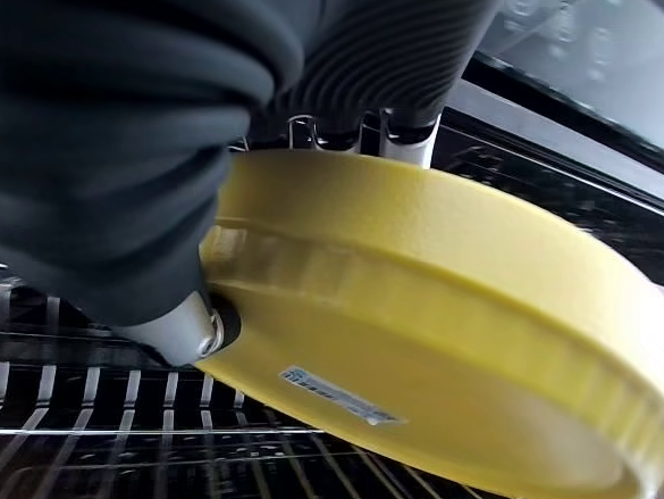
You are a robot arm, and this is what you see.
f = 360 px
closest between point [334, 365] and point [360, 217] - Point [360, 217]
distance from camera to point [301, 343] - 131 mm
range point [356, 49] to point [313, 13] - 16 mm
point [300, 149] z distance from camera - 106 mm
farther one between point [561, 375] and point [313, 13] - Point [561, 375]
